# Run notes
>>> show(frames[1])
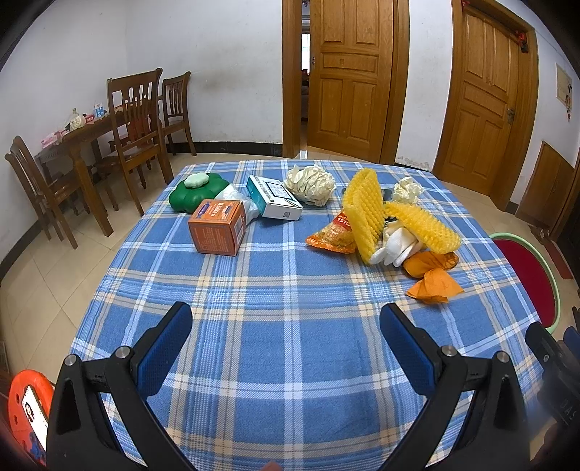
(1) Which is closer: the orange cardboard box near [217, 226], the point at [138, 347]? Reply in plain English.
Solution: Closer: the point at [138, 347]
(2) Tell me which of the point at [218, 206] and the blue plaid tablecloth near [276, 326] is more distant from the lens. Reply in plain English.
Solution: the point at [218, 206]
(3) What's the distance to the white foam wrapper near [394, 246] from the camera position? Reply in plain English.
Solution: It's about 19 cm away.
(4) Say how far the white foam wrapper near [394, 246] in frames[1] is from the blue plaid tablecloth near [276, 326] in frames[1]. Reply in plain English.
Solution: Approximately 13 cm.
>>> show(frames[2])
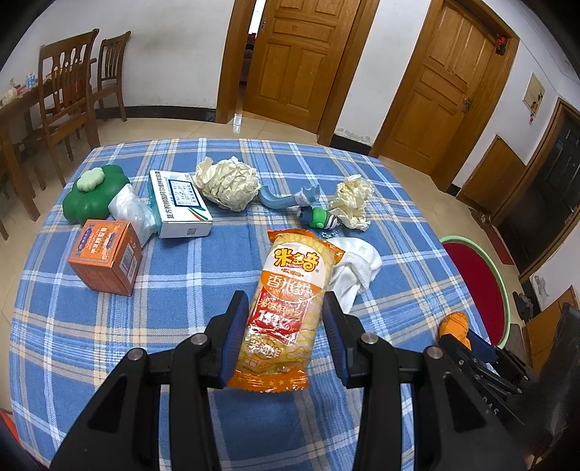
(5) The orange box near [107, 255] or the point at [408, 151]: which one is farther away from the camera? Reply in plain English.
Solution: The point at [408, 151], it's more distant.
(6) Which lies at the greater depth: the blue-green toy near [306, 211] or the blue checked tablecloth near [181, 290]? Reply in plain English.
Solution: It's the blue-green toy.
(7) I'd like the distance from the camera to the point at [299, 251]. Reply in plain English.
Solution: 13 cm.
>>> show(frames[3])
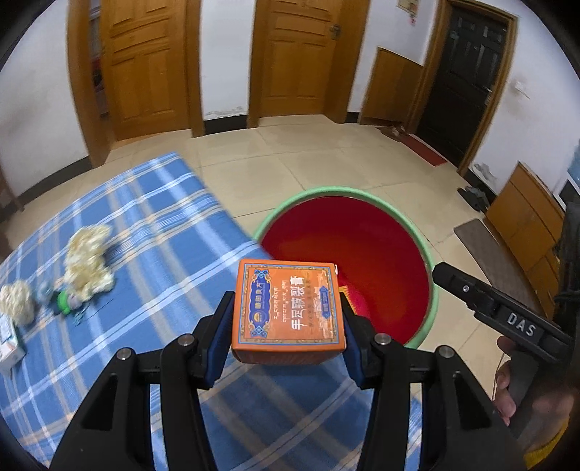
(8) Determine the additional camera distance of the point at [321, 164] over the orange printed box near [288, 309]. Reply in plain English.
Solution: The point at [321, 164] is farther by 127 cm.
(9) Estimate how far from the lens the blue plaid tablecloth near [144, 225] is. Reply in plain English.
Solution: 21 cm, roughly.
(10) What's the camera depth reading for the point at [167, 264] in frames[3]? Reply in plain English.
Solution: Roughly 19 cm from the viewpoint.
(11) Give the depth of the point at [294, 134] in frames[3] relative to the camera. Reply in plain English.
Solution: 162 cm, roughly.
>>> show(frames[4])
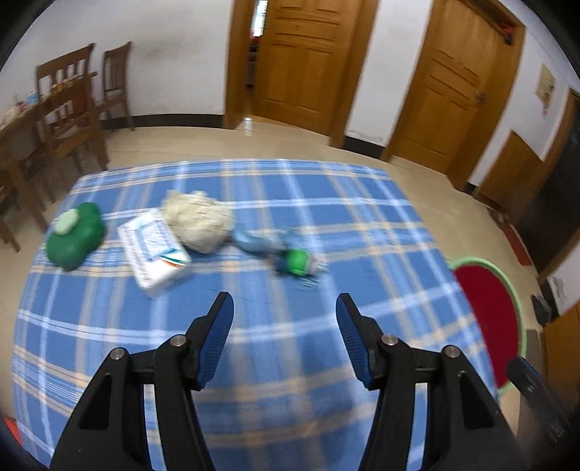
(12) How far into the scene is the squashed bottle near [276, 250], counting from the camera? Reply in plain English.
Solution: Approximately 19 cm.
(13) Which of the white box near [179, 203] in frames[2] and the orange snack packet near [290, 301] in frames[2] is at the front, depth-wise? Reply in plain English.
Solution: Should be the orange snack packet.
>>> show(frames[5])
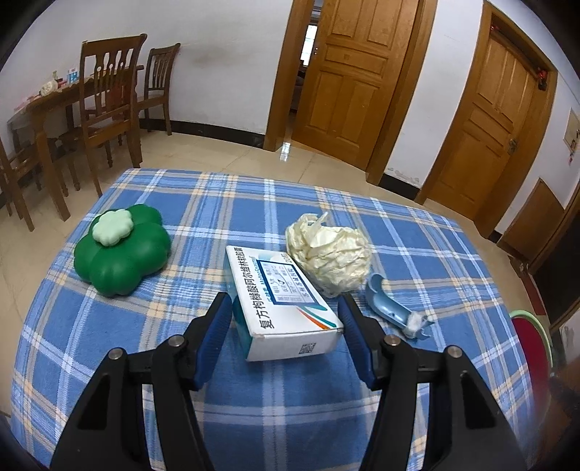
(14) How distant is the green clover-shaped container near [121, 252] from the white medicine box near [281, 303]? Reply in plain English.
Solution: About 12 cm apart.
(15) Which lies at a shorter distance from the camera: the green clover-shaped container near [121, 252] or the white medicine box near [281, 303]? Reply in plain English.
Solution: The white medicine box is in front.
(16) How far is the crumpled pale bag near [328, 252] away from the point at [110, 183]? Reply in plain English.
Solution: The distance is about 157 cm.
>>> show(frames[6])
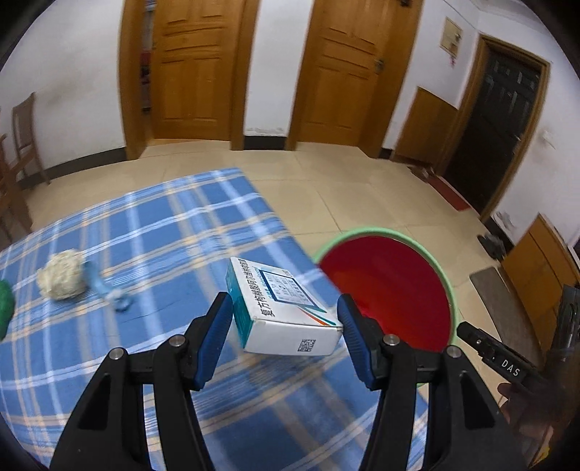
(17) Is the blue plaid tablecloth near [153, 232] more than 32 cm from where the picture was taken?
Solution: no
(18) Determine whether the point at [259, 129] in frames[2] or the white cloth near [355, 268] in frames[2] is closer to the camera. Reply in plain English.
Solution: The white cloth near [355, 268] in frames[2] sits closer.
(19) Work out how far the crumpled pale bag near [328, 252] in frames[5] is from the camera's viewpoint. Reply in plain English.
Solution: Around 14 cm.
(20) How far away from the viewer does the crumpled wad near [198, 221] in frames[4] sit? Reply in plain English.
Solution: About 17 cm from the camera.
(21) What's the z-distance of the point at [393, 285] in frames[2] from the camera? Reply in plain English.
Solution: I'd estimate 21 cm.
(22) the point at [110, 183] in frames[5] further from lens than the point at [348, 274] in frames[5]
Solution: yes
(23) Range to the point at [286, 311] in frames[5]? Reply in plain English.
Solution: That's 11 cm.
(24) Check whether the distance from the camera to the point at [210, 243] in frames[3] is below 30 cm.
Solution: yes
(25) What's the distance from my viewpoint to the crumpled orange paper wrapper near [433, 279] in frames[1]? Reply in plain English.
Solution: The depth is 18 cm.
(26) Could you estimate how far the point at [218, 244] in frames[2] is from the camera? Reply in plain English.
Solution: Roughly 20 cm.
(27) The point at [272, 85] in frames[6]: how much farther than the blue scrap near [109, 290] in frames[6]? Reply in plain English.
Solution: I'd say 116 cm.
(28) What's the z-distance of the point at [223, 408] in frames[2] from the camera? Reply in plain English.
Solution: It's about 11 cm away.
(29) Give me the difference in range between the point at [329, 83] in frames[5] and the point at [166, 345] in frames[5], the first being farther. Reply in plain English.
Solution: 145 cm.
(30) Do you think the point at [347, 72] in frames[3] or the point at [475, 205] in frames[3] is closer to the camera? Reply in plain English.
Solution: That would be the point at [475, 205] in frames[3].
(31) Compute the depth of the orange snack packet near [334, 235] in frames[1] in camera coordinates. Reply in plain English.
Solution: The depth is 23 cm.
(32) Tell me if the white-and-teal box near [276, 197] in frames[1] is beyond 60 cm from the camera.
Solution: no
